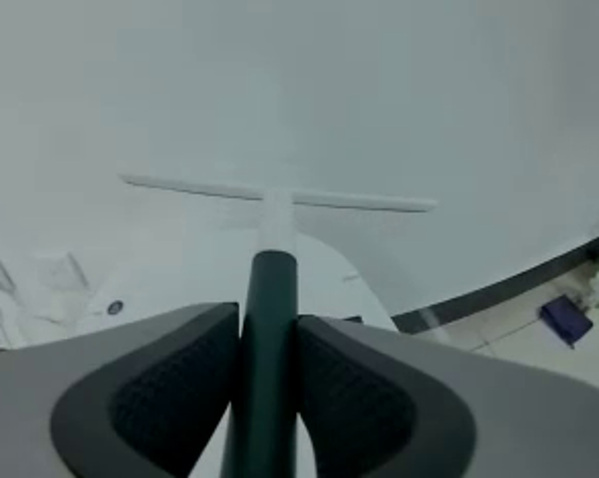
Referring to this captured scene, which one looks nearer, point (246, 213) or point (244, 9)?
point (244, 9)

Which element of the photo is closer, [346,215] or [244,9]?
[244,9]

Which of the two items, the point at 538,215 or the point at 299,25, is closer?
the point at 299,25

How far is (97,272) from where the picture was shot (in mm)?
545

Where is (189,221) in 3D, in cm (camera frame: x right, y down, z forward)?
(-19.0, -2.5, 51.7)

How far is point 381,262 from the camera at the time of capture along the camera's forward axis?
0.67 m

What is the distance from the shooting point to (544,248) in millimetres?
806

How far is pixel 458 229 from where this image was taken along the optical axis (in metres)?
0.67

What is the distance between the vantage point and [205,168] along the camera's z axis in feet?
1.52

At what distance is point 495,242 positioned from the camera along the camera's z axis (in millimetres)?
726

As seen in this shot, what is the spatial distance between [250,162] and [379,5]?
31.0cm

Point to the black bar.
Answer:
(264,352)

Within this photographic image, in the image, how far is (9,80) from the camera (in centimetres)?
30.2

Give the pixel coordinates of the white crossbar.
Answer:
(283,197)

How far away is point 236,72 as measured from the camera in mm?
377

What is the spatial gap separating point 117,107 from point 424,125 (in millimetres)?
494

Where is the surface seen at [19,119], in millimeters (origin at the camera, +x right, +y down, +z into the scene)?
(-430, -156, 342)

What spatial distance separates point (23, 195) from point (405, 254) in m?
0.76

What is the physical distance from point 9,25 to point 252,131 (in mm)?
401
